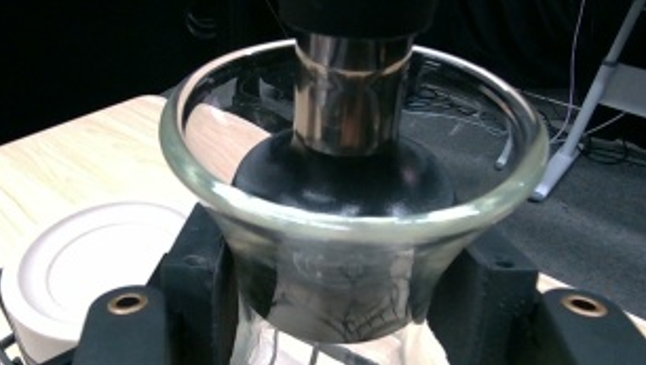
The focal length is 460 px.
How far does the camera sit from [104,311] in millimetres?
64

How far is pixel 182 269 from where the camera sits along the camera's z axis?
6.9 cm

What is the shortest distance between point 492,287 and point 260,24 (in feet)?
5.60

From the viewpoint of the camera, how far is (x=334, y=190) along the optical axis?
2.78 inches

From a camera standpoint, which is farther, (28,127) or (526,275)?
(28,127)

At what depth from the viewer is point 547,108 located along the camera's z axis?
6.559 ft

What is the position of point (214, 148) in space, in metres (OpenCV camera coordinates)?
(-0.019, -0.006, 0.079)

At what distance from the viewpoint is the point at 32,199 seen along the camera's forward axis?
39.0cm

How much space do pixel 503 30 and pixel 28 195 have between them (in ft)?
6.32

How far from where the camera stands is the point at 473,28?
1.99 meters

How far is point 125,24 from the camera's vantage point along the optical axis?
52.49 inches

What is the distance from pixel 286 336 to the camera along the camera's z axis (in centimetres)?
8.1

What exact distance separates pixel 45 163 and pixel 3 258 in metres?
0.14

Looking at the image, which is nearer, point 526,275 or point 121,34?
point 526,275

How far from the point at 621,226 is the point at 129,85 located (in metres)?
1.66

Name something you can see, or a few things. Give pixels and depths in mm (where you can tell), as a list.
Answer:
- clear glass flask (349, 228)
- black stopper (349, 102): 66 mm

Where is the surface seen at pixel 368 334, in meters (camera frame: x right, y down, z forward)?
(0.008, 0.026, 0.078)

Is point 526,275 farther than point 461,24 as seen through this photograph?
No
